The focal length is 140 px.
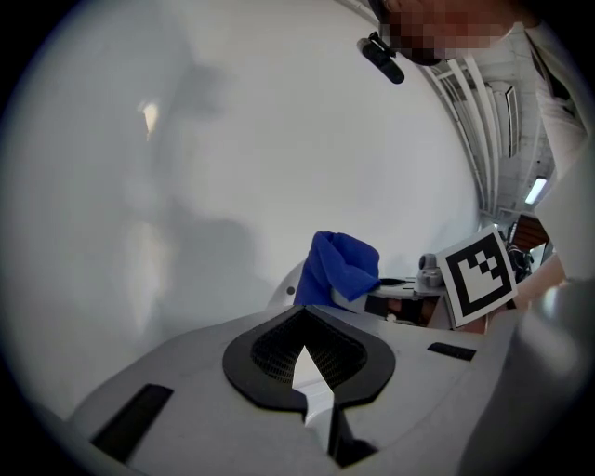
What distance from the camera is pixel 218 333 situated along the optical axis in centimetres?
6.1

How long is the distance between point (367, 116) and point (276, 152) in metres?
0.487

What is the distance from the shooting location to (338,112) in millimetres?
463

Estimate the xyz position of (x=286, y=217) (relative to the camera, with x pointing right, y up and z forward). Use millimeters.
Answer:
(-56, 76, 535)

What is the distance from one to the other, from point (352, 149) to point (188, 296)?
0.950 m

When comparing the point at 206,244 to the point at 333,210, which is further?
the point at 333,210

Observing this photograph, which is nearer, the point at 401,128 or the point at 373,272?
the point at 373,272

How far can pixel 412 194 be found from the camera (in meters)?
0.753

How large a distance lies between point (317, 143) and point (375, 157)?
12.38 inches

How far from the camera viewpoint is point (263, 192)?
0.481m

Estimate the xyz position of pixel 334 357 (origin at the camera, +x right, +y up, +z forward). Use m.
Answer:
(0.020, -0.075, 0.070)

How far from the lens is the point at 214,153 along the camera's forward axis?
38.0 centimetres

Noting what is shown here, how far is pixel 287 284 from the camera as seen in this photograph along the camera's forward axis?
10.00 inches

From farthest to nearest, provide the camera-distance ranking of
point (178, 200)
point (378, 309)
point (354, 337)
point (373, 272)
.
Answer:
point (178, 200)
point (373, 272)
point (378, 309)
point (354, 337)

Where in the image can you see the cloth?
(339,264)

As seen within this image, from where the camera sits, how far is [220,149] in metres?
0.383

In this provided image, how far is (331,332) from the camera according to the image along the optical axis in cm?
7.3

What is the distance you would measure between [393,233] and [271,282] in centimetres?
75.7
